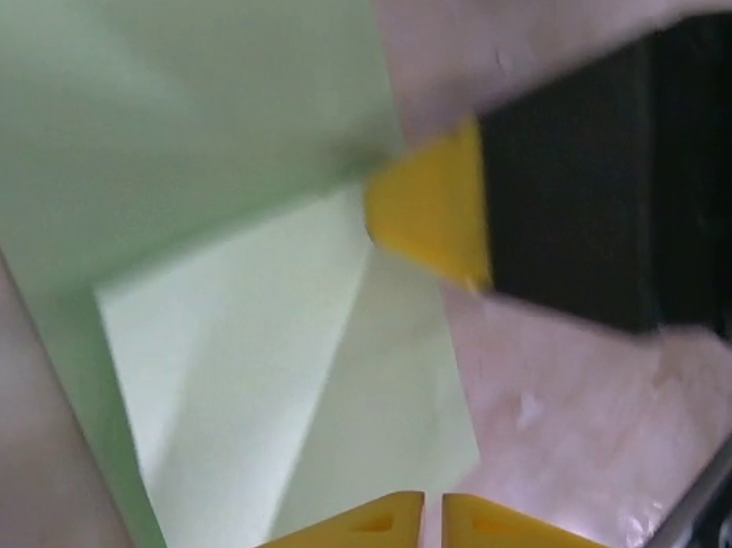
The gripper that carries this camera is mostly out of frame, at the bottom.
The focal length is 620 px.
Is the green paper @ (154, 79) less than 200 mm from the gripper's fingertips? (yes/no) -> yes
